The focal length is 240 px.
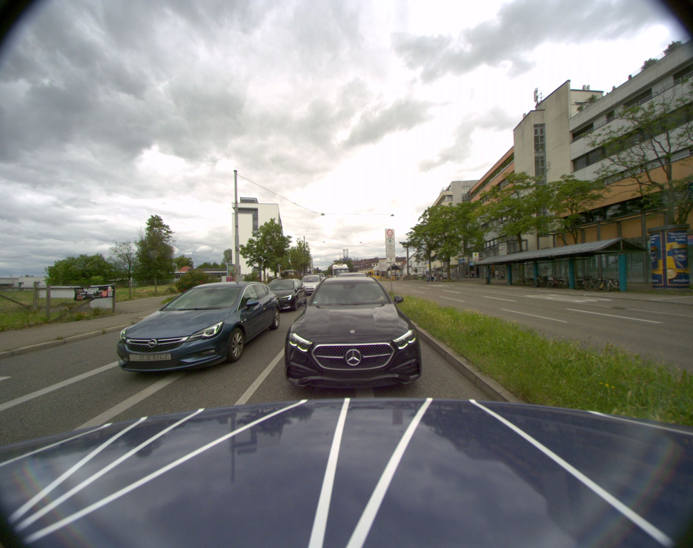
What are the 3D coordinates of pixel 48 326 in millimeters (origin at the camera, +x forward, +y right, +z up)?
(8084, -9931, -1636)

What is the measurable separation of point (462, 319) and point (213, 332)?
233 inches

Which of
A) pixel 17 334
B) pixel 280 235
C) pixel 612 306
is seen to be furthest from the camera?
pixel 280 235

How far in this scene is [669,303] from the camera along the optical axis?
12.3 meters

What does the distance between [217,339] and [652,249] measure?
24.6 metres

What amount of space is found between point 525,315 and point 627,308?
6.57m

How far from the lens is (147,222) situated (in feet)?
165

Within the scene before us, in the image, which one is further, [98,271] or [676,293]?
[98,271]

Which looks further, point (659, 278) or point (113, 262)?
point (113, 262)

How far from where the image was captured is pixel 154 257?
162 ft

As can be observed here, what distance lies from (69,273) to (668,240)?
6430cm

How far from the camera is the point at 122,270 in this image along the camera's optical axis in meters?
43.9

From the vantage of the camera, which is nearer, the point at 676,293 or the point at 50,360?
the point at 50,360

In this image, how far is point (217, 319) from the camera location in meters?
4.39

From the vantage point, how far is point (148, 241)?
150 ft

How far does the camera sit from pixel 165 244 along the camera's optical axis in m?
54.6

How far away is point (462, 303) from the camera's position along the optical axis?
545 inches

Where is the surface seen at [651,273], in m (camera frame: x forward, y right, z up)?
(15.53, 19.40, 0.21)

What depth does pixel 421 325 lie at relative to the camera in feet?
21.7

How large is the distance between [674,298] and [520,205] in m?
16.2

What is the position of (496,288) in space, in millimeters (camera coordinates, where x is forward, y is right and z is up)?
(24831, 15168, -1154)

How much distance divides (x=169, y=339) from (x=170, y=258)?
2214 inches

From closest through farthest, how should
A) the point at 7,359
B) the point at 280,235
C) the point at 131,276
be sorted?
the point at 7,359 < the point at 280,235 < the point at 131,276
